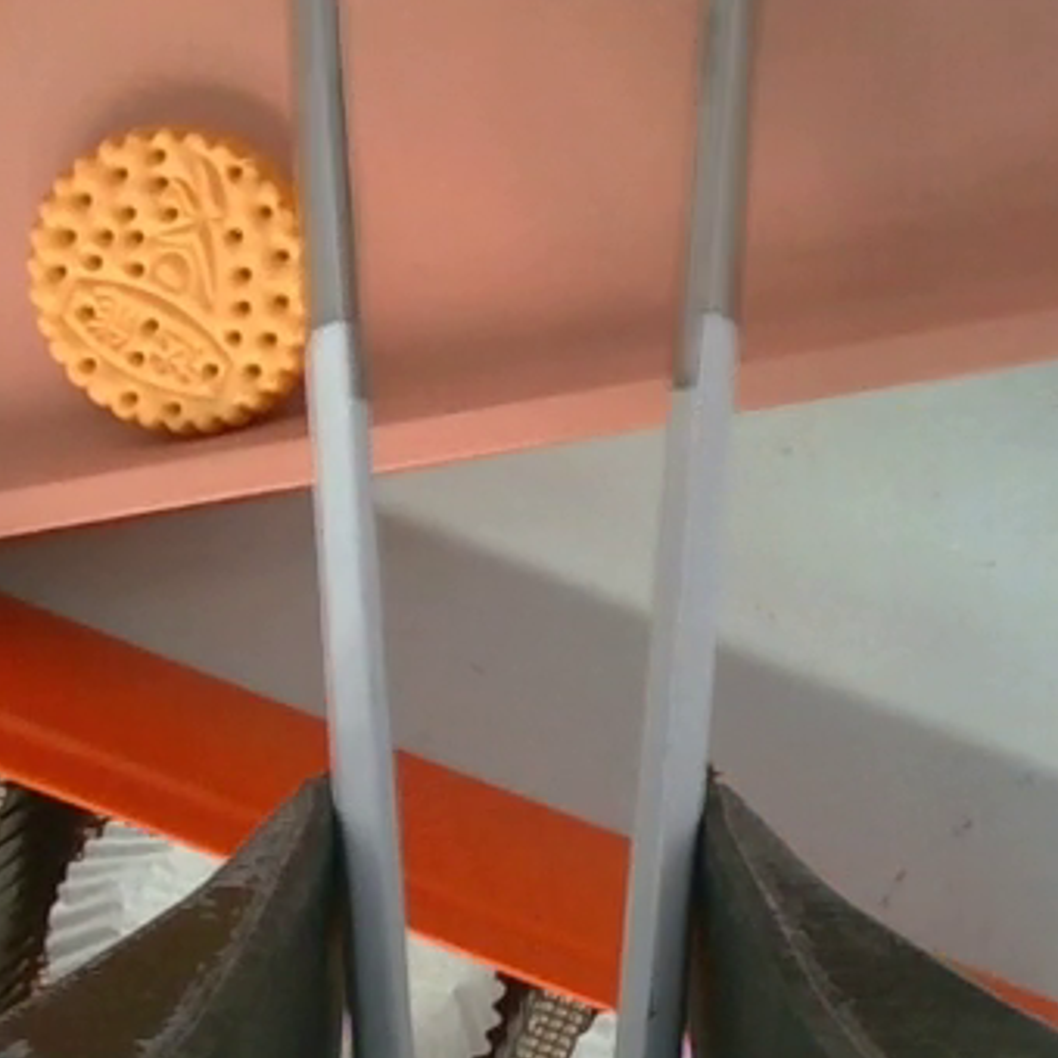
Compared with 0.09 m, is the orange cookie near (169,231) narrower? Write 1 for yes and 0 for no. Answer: 1
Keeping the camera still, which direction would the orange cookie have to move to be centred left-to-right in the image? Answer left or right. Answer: Right.
